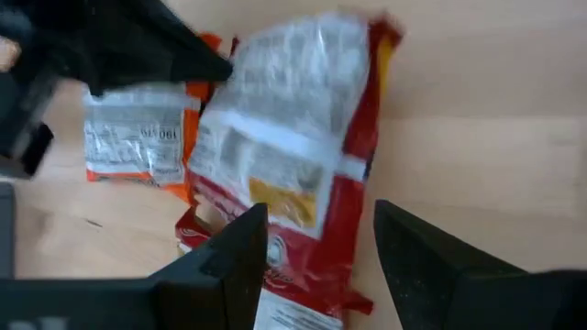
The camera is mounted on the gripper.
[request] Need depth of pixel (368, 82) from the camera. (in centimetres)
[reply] 14.3cm
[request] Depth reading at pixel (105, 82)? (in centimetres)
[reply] 18.0cm
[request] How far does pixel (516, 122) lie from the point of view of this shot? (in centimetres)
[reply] 14.4cm
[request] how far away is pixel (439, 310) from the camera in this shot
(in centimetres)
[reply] 6.7cm
